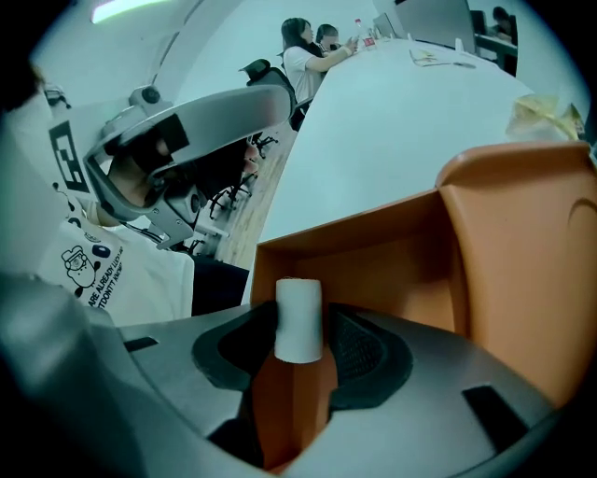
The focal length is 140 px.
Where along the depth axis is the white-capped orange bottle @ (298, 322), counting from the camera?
~3.6 inches

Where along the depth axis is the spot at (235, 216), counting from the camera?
~78.6 inches

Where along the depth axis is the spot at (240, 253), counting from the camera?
~62.4 inches

